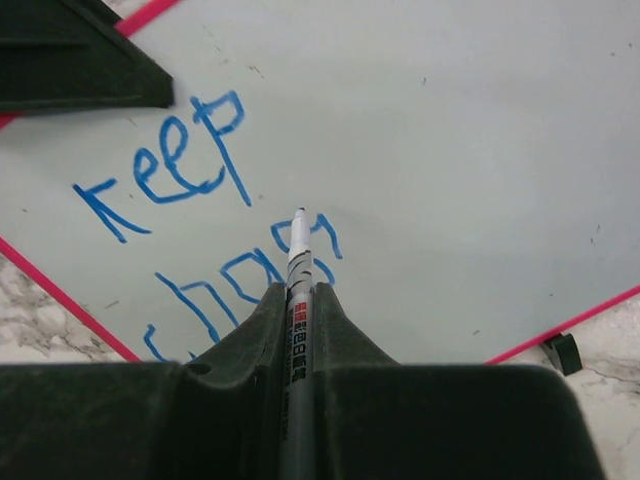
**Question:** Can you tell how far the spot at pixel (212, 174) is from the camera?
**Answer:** roughly 7.6 inches

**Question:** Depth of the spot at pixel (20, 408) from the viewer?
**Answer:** roughly 1.3 inches

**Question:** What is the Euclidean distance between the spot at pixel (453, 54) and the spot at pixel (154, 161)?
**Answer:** roughly 5.8 inches

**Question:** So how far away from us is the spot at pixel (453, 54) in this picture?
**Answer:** roughly 7.3 inches

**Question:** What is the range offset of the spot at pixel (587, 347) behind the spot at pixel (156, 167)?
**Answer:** roughly 3.5 inches

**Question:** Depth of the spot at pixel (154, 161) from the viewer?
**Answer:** roughly 7.4 inches

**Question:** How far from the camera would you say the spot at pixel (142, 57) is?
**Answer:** roughly 6.5 inches

